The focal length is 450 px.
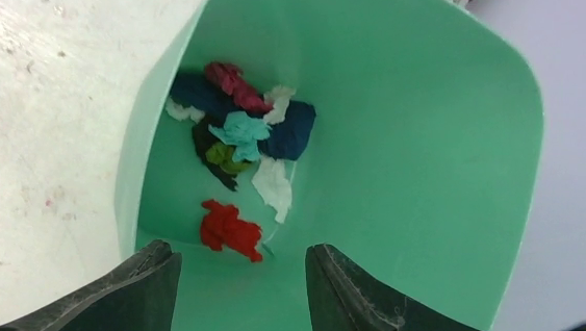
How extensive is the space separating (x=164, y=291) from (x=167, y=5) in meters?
0.355

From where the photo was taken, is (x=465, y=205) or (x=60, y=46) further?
(x=60, y=46)

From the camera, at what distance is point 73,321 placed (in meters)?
0.075

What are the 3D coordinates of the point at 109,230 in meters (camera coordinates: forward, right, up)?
(0.410, -0.173, -0.061)

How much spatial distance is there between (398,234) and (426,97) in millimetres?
100

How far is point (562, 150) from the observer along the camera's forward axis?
1.337 ft

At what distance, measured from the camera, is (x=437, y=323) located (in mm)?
82

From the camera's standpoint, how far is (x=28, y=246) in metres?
0.380

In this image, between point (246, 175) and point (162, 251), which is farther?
point (246, 175)

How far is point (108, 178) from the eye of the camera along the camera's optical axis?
1.335 ft

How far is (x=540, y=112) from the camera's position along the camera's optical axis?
0.257 meters

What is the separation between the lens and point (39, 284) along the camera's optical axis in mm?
386

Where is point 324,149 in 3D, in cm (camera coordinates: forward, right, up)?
(42.9, 2.8, 1.4)

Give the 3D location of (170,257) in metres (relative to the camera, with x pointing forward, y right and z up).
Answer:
(0.132, -0.037, -0.028)

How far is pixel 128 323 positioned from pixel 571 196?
15.18 inches

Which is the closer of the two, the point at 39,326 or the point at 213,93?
the point at 39,326

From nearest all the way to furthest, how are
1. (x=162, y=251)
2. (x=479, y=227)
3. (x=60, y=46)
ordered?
1. (x=162, y=251)
2. (x=479, y=227)
3. (x=60, y=46)

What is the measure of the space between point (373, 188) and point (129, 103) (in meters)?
0.231

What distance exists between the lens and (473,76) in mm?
285

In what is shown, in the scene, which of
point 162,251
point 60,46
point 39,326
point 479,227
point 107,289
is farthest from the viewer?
point 60,46

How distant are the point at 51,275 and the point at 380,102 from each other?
1.067 ft

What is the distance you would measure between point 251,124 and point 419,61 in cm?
16.5

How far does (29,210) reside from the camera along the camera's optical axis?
0.378 meters
